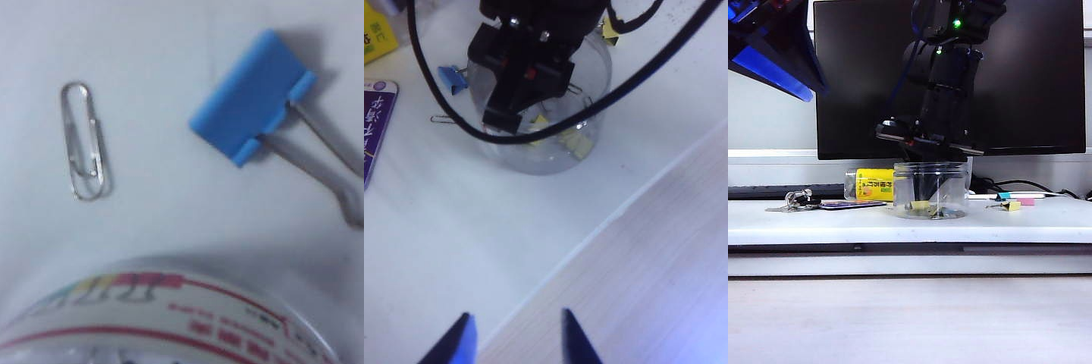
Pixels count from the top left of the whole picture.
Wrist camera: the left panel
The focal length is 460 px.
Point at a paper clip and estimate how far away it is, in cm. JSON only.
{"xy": [83, 141], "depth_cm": 11.0}
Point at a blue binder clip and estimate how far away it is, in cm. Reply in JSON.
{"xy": [259, 96], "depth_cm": 9.7}
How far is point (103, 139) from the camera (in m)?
0.109
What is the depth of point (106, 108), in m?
0.108
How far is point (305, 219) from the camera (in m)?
0.107
